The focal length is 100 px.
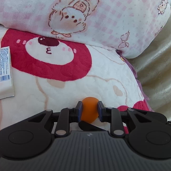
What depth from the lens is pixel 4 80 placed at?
10.4 cm

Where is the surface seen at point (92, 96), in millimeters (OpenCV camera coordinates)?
(14, 22, 199)

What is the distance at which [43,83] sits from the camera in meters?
0.155

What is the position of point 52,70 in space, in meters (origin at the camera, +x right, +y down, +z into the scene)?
(-0.062, -0.027, 0.176)

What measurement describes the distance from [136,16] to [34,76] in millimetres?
326

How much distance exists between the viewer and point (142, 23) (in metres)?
0.250

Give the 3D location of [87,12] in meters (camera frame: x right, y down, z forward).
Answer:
(0.003, -0.169, 0.182)

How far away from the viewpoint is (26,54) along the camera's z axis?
0.156 meters

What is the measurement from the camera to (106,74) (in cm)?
25.1

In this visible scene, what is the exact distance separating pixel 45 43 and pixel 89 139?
0.207 m

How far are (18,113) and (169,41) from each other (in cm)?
72.6

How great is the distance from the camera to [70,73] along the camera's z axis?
19.5cm

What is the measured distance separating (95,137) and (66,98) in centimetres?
11.9

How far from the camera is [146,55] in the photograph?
1.711 feet

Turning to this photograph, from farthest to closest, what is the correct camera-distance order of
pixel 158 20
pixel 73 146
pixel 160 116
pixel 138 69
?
pixel 138 69, pixel 158 20, pixel 160 116, pixel 73 146

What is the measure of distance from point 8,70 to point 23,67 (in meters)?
0.036

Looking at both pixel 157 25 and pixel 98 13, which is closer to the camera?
pixel 98 13

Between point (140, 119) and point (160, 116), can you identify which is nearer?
point (140, 119)

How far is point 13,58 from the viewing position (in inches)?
5.50

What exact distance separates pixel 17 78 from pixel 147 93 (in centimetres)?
64.7

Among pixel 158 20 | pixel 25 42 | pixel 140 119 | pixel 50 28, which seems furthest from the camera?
pixel 158 20

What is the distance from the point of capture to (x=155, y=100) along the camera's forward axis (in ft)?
1.595

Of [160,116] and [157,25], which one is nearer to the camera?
[160,116]
